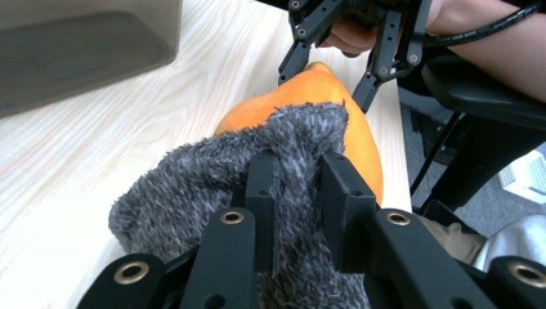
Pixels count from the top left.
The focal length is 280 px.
The distance from point (88, 192) to the grey fuzzy cloth at pixel (213, 174) is 155 millimetres.
As far as I can tell, the grey fuzzy cloth at pixel (213, 174) is 99 millimetres from the camera.
Measured from the camera, point (177, 17) is 273 millimetres away.
The camera sees point (173, 106) at a depth of 270 millimetres.
